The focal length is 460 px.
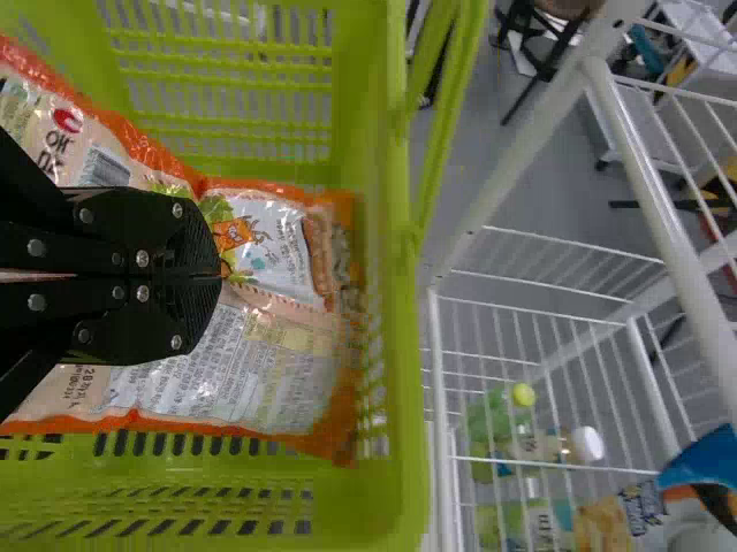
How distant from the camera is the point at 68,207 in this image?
0.108 metres

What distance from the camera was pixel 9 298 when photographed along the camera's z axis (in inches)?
3.48

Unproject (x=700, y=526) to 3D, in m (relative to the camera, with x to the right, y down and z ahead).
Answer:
(0.214, 0.166, 0.295)

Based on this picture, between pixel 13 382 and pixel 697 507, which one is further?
pixel 697 507

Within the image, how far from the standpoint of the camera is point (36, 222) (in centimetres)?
10.4

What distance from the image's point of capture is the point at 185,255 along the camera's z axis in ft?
0.484

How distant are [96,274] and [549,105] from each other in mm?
284

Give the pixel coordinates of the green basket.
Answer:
(397,345)

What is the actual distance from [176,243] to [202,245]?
12 mm

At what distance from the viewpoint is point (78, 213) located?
10.8 centimetres

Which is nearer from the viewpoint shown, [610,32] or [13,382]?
[13,382]

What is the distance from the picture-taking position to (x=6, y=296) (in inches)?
3.45

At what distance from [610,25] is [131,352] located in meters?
0.284

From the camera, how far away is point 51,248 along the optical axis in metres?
0.099

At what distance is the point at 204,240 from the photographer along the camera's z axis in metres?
0.156

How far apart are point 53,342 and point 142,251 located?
3.3 cm

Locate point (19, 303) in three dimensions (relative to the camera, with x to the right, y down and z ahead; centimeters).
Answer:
(-7.1, 0.6, 9.0)
